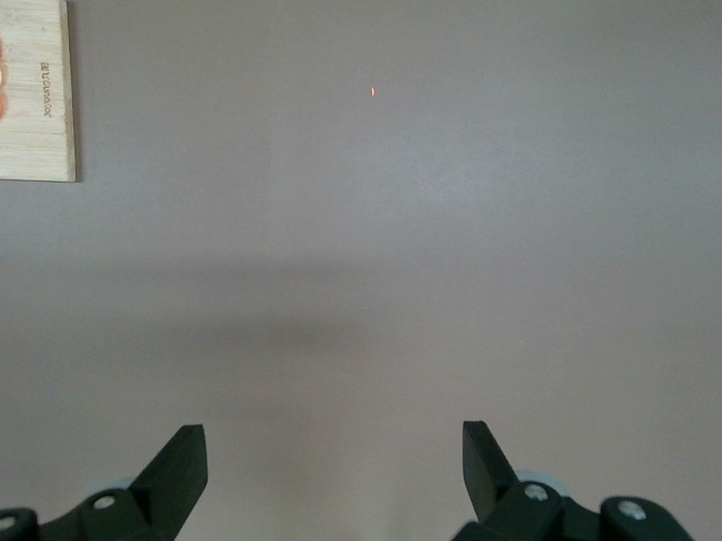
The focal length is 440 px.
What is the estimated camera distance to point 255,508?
67.2 centimetres

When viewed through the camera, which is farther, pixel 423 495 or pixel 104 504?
pixel 423 495

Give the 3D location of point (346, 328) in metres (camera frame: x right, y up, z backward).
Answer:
(-0.025, -0.082, -0.635)

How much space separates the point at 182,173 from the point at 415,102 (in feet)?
1.115

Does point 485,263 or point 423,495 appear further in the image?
point 423,495

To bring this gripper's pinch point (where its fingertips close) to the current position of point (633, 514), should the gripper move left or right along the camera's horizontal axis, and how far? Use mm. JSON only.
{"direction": "right", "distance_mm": 69}

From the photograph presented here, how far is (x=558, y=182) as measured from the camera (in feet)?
1.987

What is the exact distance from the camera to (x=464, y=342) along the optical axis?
636mm

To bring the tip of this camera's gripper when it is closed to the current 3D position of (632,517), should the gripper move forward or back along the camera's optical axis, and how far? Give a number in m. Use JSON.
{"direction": "back", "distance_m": 0.071}

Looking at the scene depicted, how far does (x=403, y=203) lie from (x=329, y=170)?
112mm

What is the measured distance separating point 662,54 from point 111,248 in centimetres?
81.1

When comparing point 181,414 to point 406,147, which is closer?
point 406,147

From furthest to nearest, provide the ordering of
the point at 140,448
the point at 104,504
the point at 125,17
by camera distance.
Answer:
the point at 140,448 > the point at 125,17 > the point at 104,504

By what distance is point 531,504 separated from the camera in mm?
101

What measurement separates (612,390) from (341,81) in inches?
23.32

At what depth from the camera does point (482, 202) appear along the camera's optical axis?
61.1 centimetres

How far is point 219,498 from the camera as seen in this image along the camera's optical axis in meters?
0.670

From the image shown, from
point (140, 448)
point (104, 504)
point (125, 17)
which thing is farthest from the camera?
point (140, 448)

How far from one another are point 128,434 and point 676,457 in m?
0.832

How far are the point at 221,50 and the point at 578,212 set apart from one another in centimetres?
54.2

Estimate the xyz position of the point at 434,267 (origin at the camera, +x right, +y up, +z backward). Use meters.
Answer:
(0.101, 0.007, -0.623)

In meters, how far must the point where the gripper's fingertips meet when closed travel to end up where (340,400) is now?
0.503

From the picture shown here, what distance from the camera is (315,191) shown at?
612 millimetres

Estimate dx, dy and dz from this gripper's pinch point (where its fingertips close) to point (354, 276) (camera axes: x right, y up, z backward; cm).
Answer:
(-0.2, 5.3, -46.2)

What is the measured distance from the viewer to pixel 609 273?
620mm

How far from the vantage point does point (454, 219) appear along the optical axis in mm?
614

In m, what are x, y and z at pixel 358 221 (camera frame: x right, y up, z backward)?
(-0.008, 0.072, -0.617)
